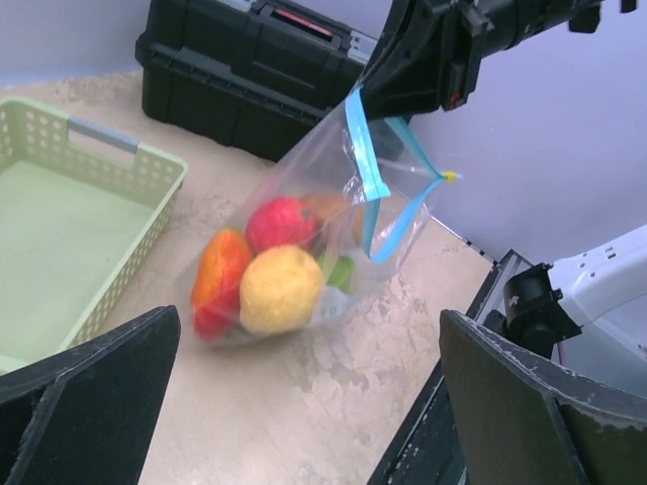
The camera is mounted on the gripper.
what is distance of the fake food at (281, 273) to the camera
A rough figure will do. approximately 0.37 m
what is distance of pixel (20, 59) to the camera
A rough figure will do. approximately 0.64 m
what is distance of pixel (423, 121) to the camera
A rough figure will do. approximately 0.80 m
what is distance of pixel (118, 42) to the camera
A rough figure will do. approximately 0.74 m
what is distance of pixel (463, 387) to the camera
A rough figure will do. approximately 0.12 m
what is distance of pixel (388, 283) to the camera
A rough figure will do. approximately 0.63 m
